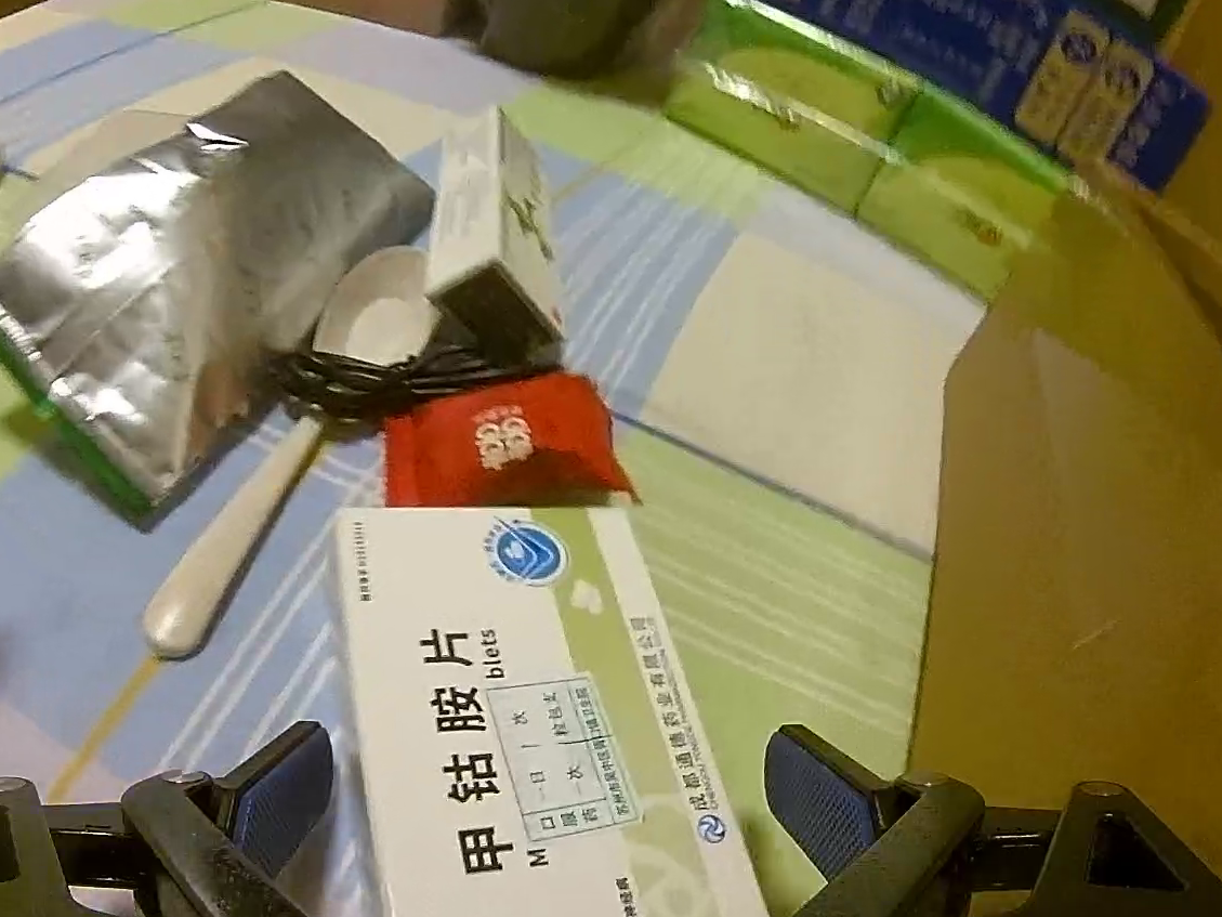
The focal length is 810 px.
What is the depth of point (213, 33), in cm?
38.3
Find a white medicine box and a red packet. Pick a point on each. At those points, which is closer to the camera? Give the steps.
White medicine box: at (528, 724), depth ≈ 14.7 cm
Red packet: at (501, 443), depth ≈ 19.7 cm
Comparison: 14.7 < 19.7
Closer: white medicine box
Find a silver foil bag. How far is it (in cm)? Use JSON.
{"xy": [171, 267], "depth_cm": 18.6}
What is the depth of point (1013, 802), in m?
0.131
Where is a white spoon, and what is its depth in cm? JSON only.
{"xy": [290, 454], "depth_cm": 20.5}
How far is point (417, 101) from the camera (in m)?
0.365
